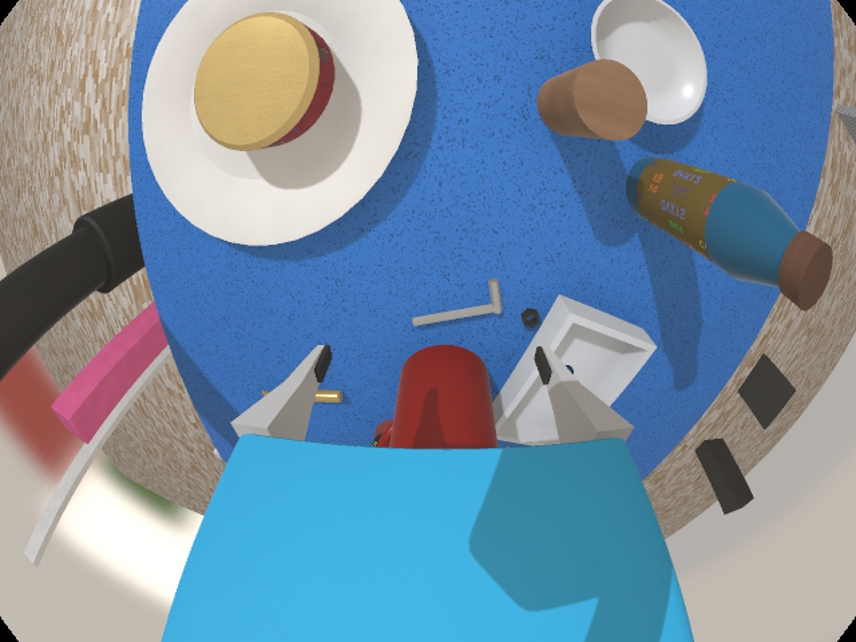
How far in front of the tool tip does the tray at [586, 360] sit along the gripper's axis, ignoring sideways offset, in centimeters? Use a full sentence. The approach depth from the fingertips to the tray at [586, 360] is about 10.4cm.
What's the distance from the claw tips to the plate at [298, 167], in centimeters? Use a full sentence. Right now, the plate at [298, 167] is 15.0cm from the gripper tips.
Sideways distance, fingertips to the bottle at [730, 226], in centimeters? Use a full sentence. The side offset from the fingertips to the bottle at [730, 226] works out to 13.0cm to the right.
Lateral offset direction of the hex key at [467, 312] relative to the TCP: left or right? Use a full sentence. To line up with the hex key at [467, 312], the gripper must shift right.
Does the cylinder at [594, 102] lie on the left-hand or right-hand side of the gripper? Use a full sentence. Aligning the TCP with the cylinder at [594, 102] requires a shift to the right.
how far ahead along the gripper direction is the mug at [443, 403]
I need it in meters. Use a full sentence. Depth-wise, along the approach, the mug at [443, 403] lies in front of the fingers by 0.046m.
